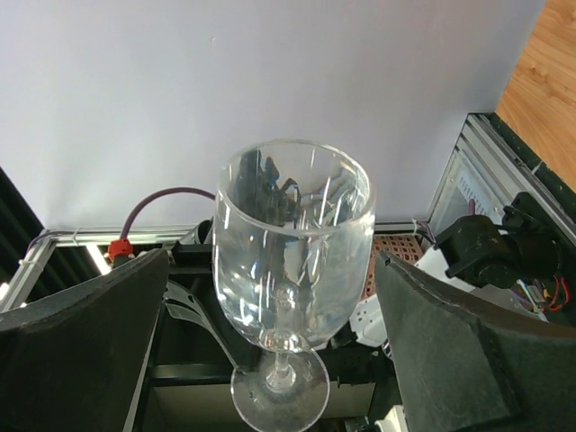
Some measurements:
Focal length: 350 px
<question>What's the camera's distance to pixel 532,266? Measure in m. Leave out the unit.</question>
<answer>0.443</answer>
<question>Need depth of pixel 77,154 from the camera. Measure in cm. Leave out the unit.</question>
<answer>67.9</answer>
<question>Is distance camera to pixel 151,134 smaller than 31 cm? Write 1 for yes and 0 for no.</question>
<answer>0</answer>
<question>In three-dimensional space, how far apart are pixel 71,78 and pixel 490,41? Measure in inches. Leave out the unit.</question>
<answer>27.5</answer>
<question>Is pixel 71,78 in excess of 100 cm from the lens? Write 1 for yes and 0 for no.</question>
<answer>0</answer>
